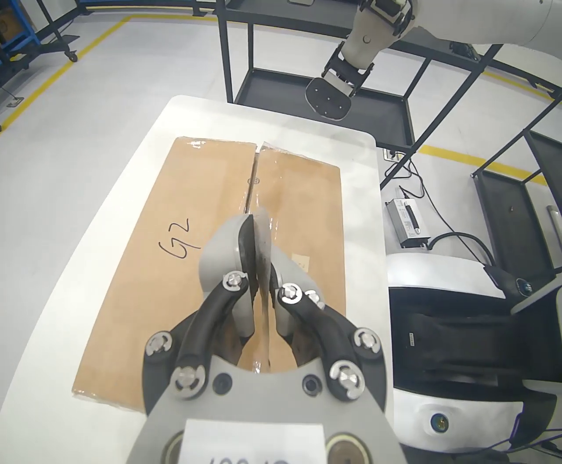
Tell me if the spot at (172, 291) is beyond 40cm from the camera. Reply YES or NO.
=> NO
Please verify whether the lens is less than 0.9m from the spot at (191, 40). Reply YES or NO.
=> NO
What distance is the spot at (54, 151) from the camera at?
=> approximately 127.6cm
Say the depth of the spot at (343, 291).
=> approximately 21.9cm
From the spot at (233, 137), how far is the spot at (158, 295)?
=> approximately 45.9cm
